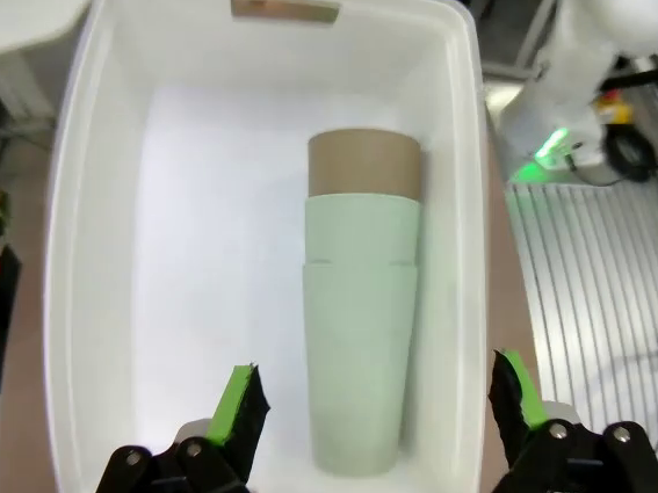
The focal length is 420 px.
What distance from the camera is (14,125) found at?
1.65 meters

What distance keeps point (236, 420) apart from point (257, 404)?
0.060ft

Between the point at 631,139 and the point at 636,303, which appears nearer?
the point at 636,303

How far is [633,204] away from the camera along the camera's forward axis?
26.67 inches

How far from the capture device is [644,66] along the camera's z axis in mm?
733

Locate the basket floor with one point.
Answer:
(223, 305)

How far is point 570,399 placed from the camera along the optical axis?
0.52 m

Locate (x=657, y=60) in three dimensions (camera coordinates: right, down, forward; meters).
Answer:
(0.808, -0.458, 0.734)

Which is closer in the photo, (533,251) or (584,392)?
(584,392)

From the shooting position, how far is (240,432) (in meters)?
0.11

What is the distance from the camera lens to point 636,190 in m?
0.69

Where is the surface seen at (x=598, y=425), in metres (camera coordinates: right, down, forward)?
(0.402, 0.269, 0.499)

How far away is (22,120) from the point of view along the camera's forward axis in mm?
1660

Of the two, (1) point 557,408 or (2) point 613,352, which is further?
(2) point 613,352

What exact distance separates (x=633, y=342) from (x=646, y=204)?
31.1 cm

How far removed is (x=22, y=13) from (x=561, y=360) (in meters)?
1.28

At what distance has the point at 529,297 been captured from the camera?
0.59 m

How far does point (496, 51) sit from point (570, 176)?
120.3 centimetres

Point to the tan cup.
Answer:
(363, 166)
